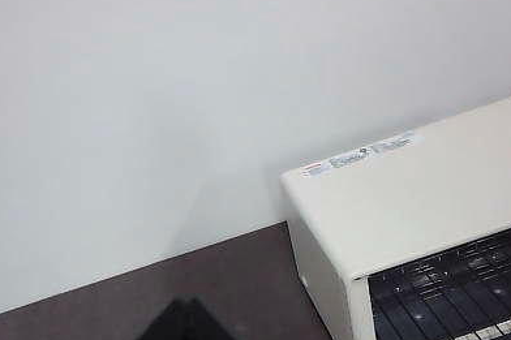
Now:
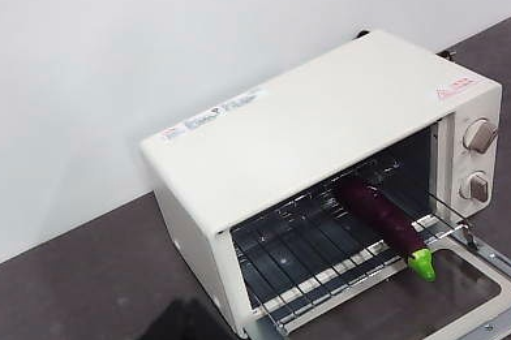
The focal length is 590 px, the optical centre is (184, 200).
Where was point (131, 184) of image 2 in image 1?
[264, 212]
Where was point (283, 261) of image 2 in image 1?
[418, 316]
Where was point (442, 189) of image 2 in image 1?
out of view
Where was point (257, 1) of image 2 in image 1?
[420, 42]
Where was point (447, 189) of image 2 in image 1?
out of view
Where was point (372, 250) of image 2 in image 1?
out of view
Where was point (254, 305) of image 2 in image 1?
out of view
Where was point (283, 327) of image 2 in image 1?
out of view
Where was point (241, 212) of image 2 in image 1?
[383, 262]
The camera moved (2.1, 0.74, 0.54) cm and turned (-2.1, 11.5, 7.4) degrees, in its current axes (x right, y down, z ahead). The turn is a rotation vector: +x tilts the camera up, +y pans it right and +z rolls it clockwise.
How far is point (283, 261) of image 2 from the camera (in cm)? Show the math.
Match in image 1: (418, 316)
Lens distortion: small
Corrected for the turn = (418, 316) rotated by (2.1, -11.5, -7.4) degrees = (299, 266)
Parallax in x = 299 − 283 = 16 px
Pixels from centre = 299 − 184 = 115 px
Depth = (focal length × move right − pixels from centre × move ahead) / parallax = (590 × 2.1 − 115 × 0.54) / 16 = (1239 − 62.1) / 16 = 1176.9 / 16 = 73.6 cm
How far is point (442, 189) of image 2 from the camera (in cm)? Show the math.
Match in image 1: out of view, so can't triangulate
Depth ≈ 69.4 cm
